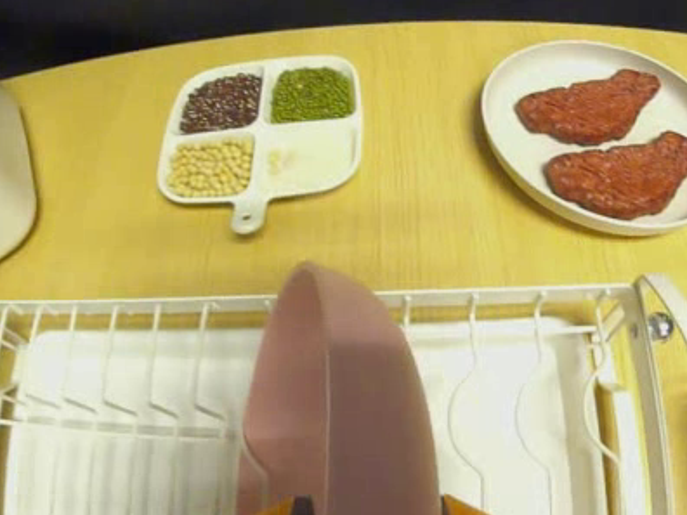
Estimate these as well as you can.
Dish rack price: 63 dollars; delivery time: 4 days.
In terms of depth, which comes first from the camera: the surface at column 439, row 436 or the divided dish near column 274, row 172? The surface at column 439, row 436.
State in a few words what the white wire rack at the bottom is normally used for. Holding and drying dishes.
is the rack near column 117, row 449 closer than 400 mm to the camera Yes.
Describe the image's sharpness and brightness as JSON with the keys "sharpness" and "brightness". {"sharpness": "slightly soft", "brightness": "well lit"}
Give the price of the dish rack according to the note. The dish rack's price is 63 dollars.
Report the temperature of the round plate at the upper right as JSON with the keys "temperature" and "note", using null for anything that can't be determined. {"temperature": null, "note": "The plate's temperature can't be told from a photo."}
